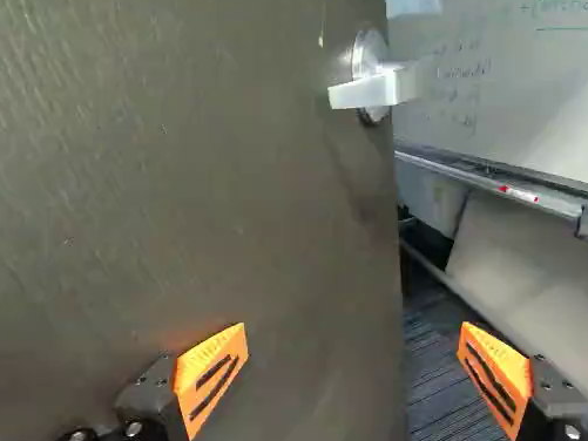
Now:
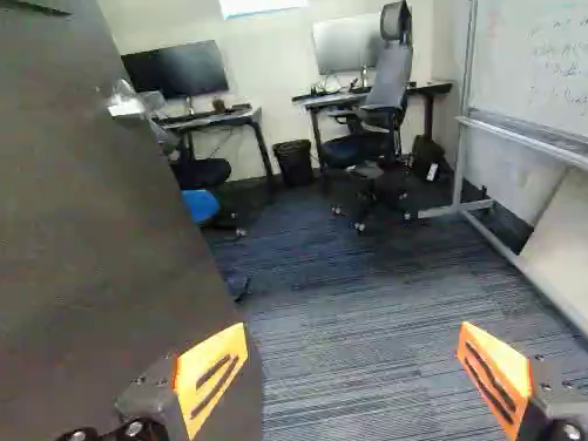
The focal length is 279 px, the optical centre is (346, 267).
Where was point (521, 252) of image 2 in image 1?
[446, 267]
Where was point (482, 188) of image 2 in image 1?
[404, 207]
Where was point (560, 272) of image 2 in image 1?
[482, 283]
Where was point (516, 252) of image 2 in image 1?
[442, 268]
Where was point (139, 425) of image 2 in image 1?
on the gripper
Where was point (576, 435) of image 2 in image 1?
on the gripper
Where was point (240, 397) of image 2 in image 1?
out of view
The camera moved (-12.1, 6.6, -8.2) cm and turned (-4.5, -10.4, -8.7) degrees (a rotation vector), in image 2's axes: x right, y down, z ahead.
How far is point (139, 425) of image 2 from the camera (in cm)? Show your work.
Same point in image 1: it moves with the camera, so can't triangulate
Depth by eye ~ 10.2 cm
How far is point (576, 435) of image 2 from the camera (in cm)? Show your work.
Same point in image 1: it moves with the camera, so can't triangulate
Depth by eye ~ 10.1 cm
